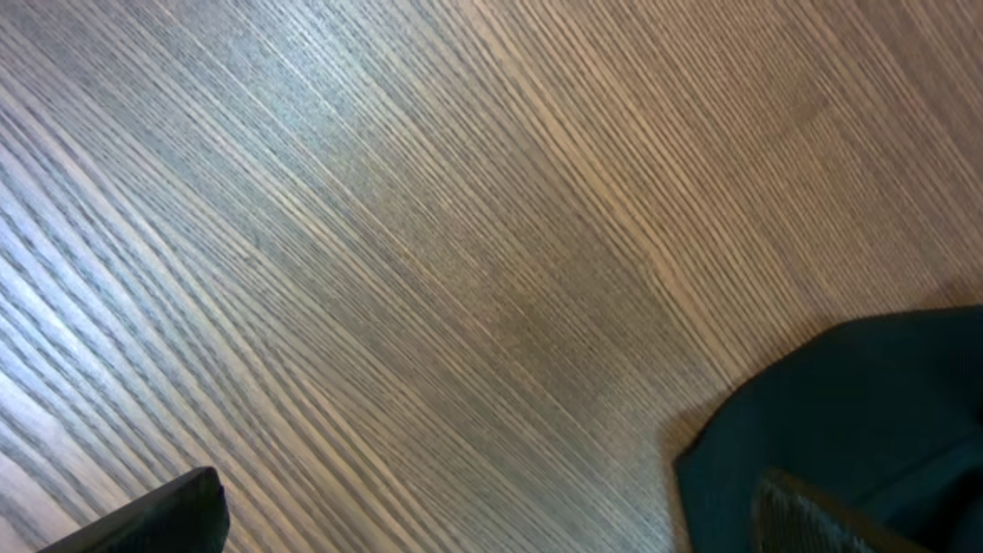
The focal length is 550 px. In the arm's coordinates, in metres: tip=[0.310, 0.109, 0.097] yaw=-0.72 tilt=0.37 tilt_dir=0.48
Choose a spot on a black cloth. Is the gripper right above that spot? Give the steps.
Black cloth: pixel (885, 413)
Where the gripper would land: (449, 361)
Offset right in the image ≈ 0.182 m
Offset up in the image ≈ -0.025 m
Image right, in the arm's axes = (cos(yaw), sin(yaw)) = (cos(-0.72), sin(-0.72)) = (0.752, -0.659)
Image up, in the arm's axes = (-sin(yaw), cos(yaw)) = (0.659, 0.752)
Move = offset right × image right + offset up × image up = 0.182 × (0.752, -0.659) + (-0.025) × (0.659, 0.752) = (0.120, -0.139) m
New position = tip + move = (0.310, 0.109) + (0.120, -0.139) = (0.430, -0.030) m
Length of the move = √(0.120² + (-0.139)²) = 0.184 m
Lined up (within 0.02 m)? 0.184 ≥ 0.02, so no
